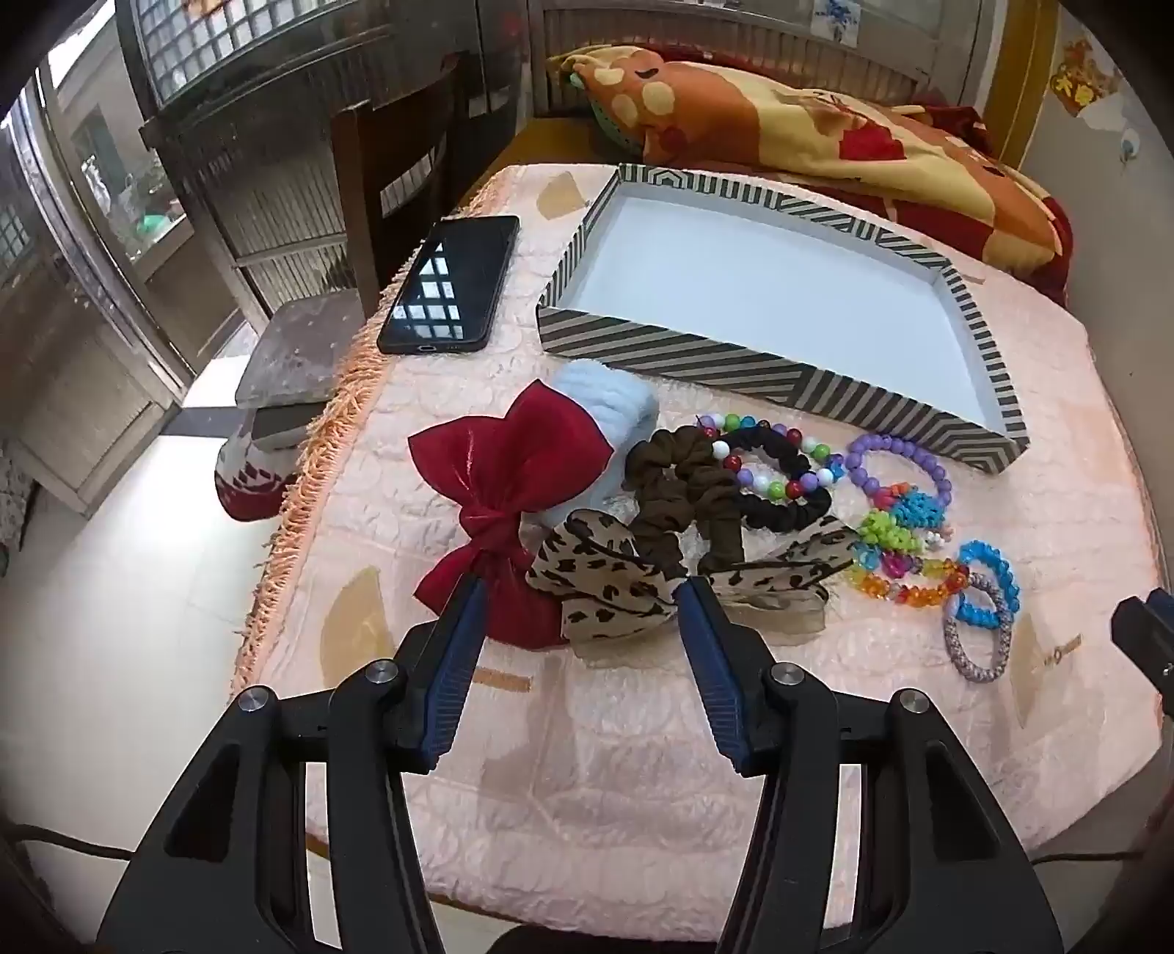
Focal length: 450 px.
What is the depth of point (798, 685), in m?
0.072
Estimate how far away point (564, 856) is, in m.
0.137
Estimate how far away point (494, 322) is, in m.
0.276
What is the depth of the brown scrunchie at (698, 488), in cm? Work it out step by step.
Physical span ≈ 4.4 cm
Edge pixels: (640, 507), (738, 493)
Span in the image = √((738 − 640)² + (507 − 493)²) = 99 px
Distance from the camera = focal length × physical span ÷ span in the image = 450 × 4.4 ÷ 99 = 20.0 cm
